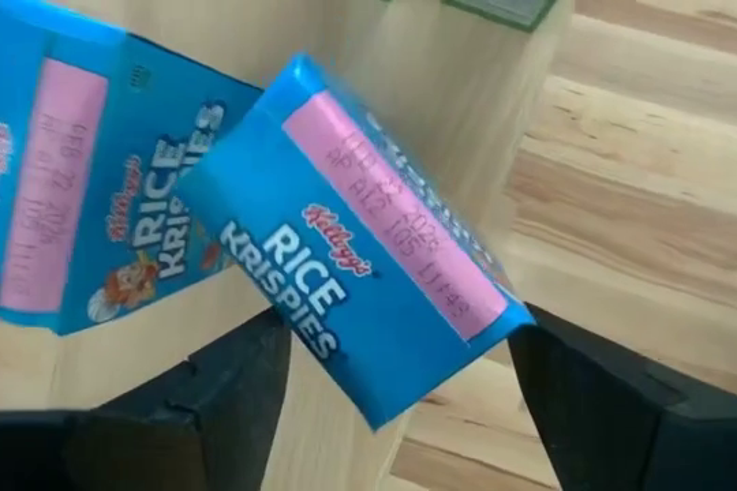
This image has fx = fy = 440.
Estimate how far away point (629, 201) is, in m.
0.324
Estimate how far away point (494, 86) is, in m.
0.192
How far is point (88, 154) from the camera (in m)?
0.093
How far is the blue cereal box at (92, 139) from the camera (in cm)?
9.9
